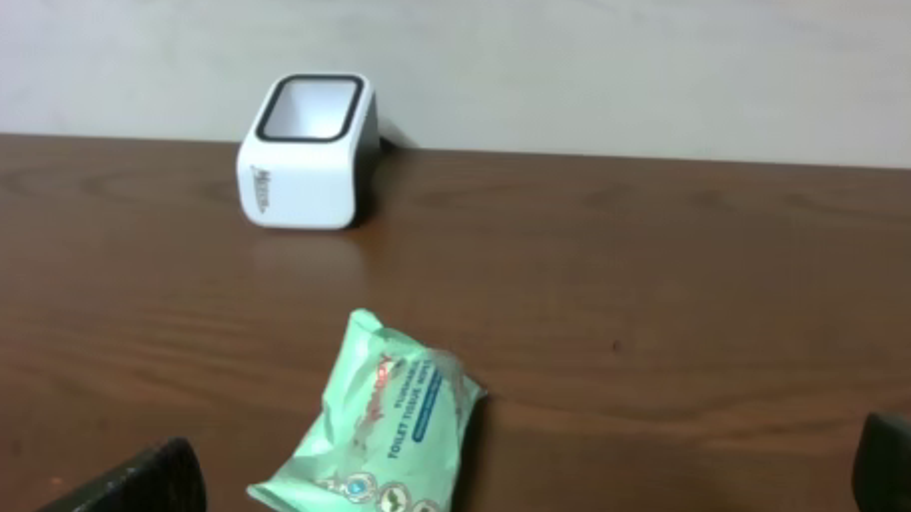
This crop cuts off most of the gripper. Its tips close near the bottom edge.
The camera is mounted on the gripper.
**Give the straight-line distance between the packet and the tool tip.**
16.8 cm

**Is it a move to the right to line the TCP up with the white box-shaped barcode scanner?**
No

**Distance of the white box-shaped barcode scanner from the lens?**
46.4 cm

